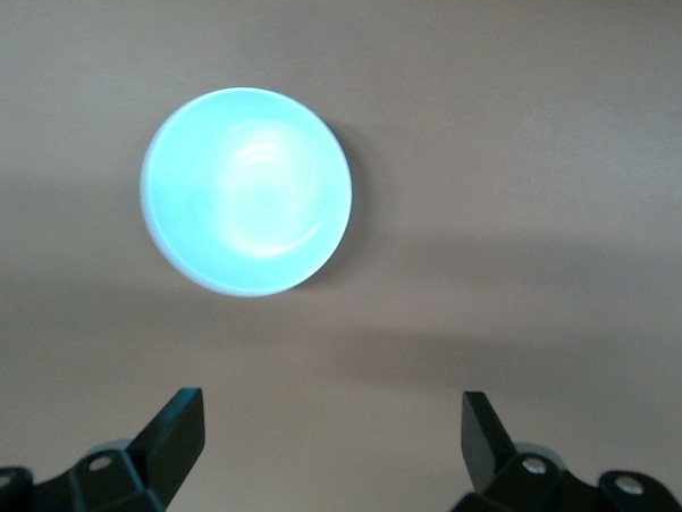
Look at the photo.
How big is the sideways gap from the hand to the light blue bowl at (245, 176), and which way? In mm, please.

68 mm to the left.

How far must I push the gripper forward so the fingertips line up with the light blue bowl? In mm, please.

140 mm.

